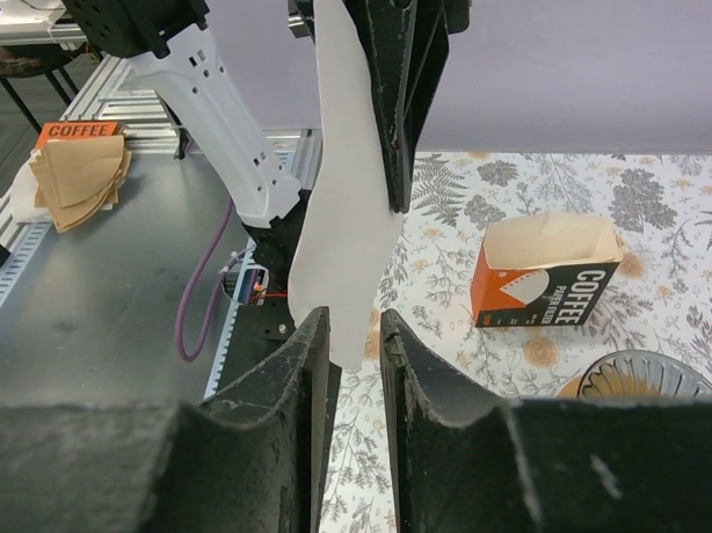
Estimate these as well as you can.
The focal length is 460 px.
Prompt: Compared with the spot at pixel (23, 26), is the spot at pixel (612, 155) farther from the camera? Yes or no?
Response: No

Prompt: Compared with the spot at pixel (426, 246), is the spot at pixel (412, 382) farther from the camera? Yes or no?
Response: No

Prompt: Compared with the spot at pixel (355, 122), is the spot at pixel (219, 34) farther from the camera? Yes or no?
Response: Yes

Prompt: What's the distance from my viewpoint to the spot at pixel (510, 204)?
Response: Approx. 667 mm

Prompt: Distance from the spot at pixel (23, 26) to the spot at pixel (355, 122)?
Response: Approx. 1277 mm

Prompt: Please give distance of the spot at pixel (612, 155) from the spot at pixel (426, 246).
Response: Approx. 345 mm

